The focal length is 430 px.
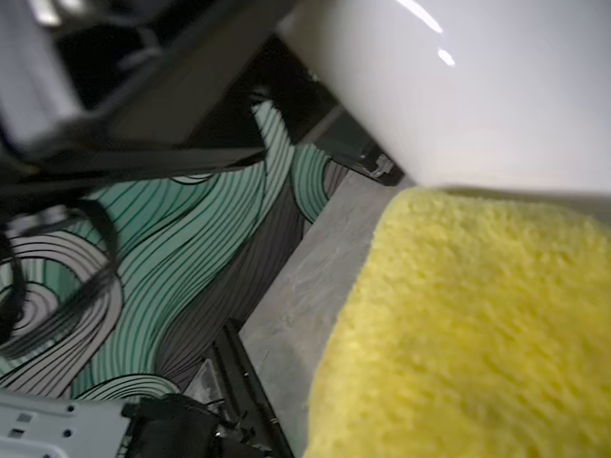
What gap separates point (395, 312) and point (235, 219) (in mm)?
679

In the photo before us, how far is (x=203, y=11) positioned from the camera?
79 millimetres

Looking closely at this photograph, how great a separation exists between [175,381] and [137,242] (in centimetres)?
22.5

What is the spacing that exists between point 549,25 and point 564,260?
0.04 meters

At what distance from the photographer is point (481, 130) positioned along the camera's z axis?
7.4cm

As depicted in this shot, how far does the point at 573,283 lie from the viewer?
0.171 ft

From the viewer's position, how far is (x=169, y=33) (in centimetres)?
8.0

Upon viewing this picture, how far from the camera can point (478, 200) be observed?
0.07 meters

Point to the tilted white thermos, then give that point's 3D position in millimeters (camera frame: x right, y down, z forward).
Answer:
(512, 62), at (37, -28, 70)

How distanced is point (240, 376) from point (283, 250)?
215 millimetres

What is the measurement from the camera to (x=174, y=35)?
0.08 meters

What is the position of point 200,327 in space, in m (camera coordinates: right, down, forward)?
(-0.159, 0.151, 0.752)

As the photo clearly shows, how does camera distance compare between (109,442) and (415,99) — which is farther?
(109,442)

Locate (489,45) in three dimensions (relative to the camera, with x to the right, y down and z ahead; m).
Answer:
(0.033, -0.031, 0.072)

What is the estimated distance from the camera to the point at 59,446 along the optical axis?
0.37m

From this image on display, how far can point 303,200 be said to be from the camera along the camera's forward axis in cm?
75.5

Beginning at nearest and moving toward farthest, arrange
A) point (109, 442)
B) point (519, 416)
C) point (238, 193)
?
point (519, 416), point (109, 442), point (238, 193)

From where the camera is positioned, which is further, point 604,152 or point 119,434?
point 119,434
